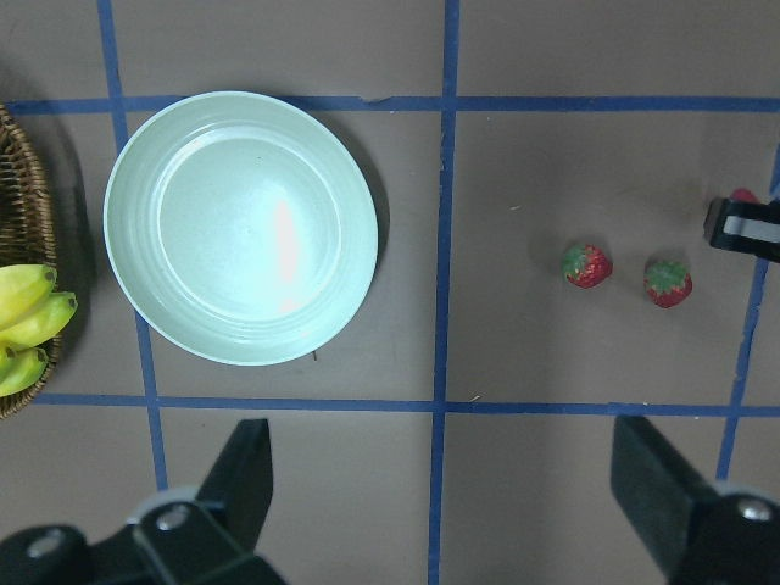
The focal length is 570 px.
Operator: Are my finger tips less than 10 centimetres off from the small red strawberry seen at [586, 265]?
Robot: no
